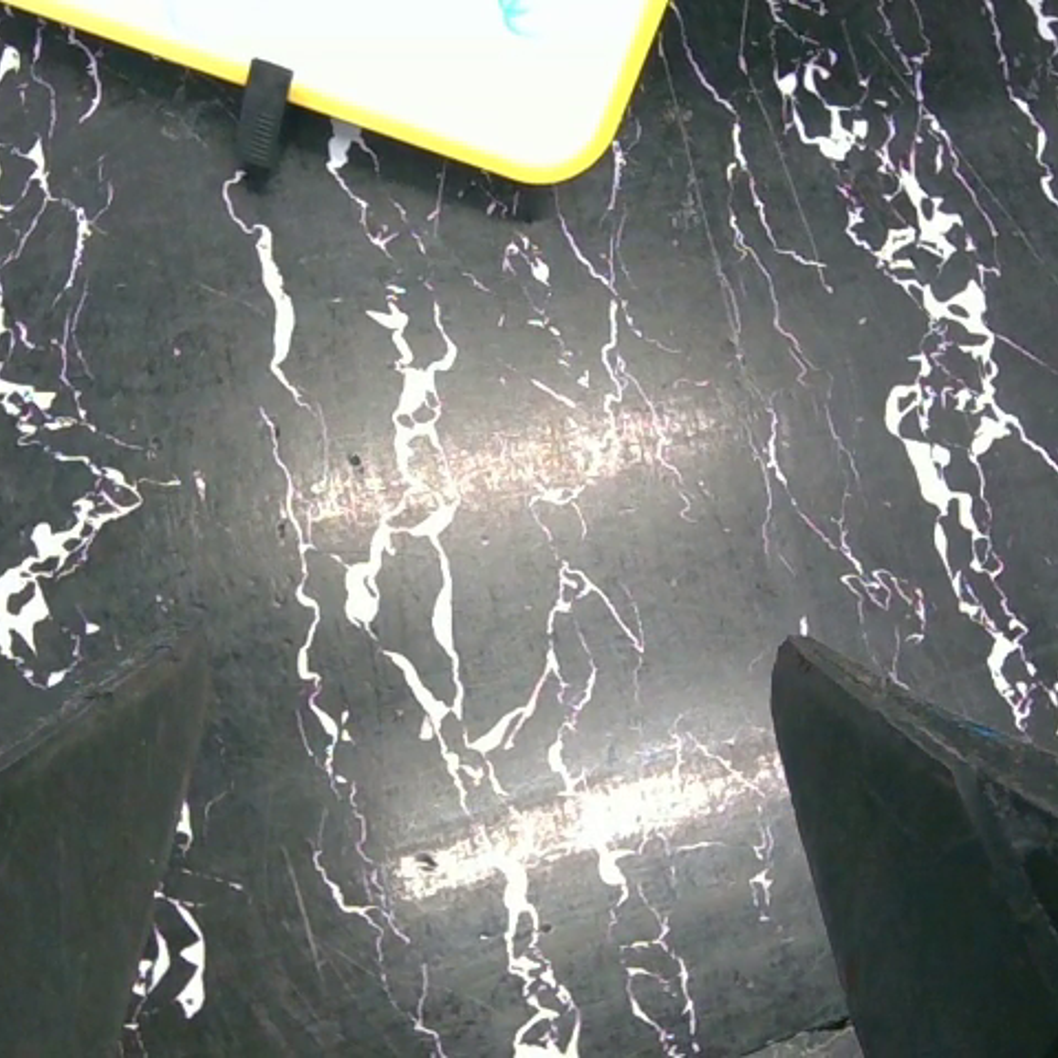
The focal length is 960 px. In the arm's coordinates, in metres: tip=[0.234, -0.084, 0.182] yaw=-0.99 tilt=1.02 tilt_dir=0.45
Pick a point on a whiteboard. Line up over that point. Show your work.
Whiteboard: at (479, 78)
Going straight down, the gripper lands at: (380, 656)
Error right in the picture ≈ 0.023 m
Error up in the picture ≈ 0.180 m
Picture right, in the arm's axes = (cos(yaw), sin(yaw)) = (cos(-0.99), sin(-0.99)) = (0.549, -0.836)
Picture up, in the arm's axes = (-sin(yaw), cos(yaw)) = (0.836, 0.549)
Move = error right × picture right + error up × picture up = 0.023 × (0.549, -0.836) + 0.180 × (0.836, 0.549) = (0.163, 0.080) m
Target = tip + move = (0.234, -0.084) + (0.163, 0.080) = (0.397, -0.004) m
Length of the move = √(0.163² + 0.080²) = 0.182 m
Lined up to begin with (within 0.02 m)? 0.182 ≥ 0.02, so no
